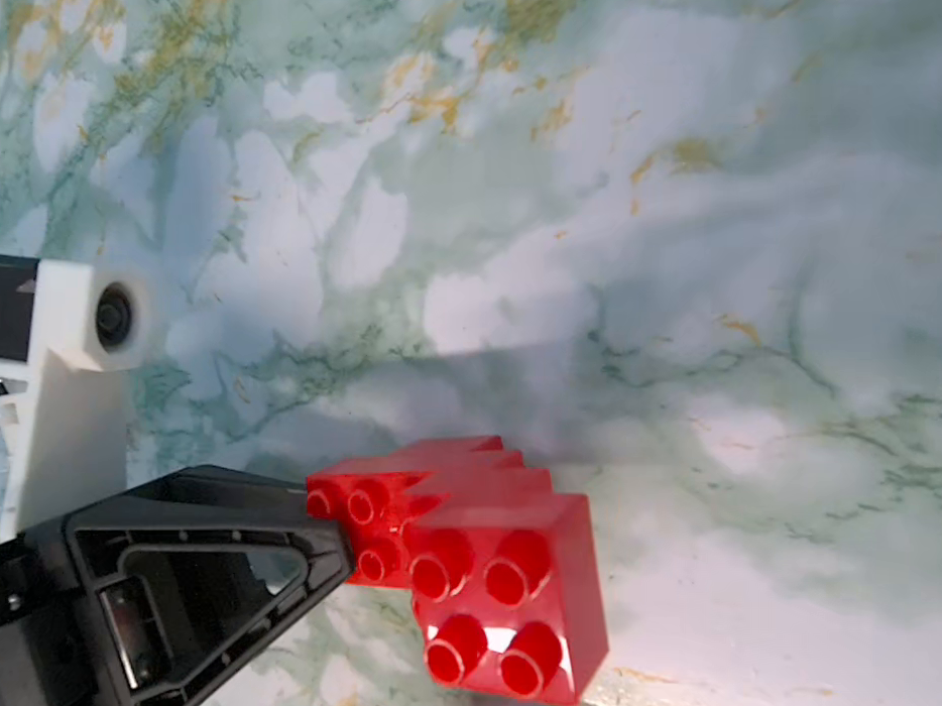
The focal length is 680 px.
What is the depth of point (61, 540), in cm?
19.4
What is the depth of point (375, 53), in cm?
21.9
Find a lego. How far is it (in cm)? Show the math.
Location: (507, 602)
Edge pixels: (493, 502), (521, 699)
Size in the image = sqrt((521 - 493)**2 + (699 - 502)**2) = 199 px
Physical size ~ 4.0 cm
Distance = focal length * physical size / size in the image = 680 * 4.0 / 199 = 13.7 cm
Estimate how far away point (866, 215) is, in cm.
14.8
